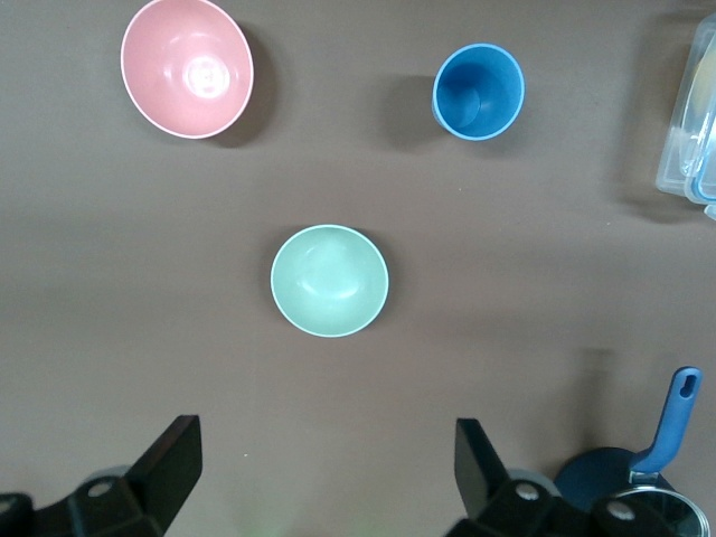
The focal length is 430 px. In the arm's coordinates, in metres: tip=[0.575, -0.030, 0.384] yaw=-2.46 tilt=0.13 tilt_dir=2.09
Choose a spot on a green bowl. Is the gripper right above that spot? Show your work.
Green bowl: at (330, 280)
Going straight down, the gripper lands at: (354, 246)
Gap right in the image ≈ -0.031 m
Gap up in the image ≈ -0.044 m
Image right, in the arm's axes = (cos(yaw), sin(yaw)) = (cos(-2.46), sin(-2.46)) = (-0.777, -0.630)
Image up, in the arm's axes = (-sin(yaw), cos(yaw)) = (0.630, -0.777)
Move = gap right × image right + gap up × image up = -0.031 × (-0.777, -0.630) + (-0.044) × (0.630, -0.777) = (-0.004, 0.054) m
Target = tip + move = (0.575, -0.030) + (-0.004, 0.054) = (0.571, 0.024) m
Length of the move = √((-0.004)² + 0.054²) = 0.054 m
Lined up (within 0.02 m)? 0.054 ≥ 0.02, so no
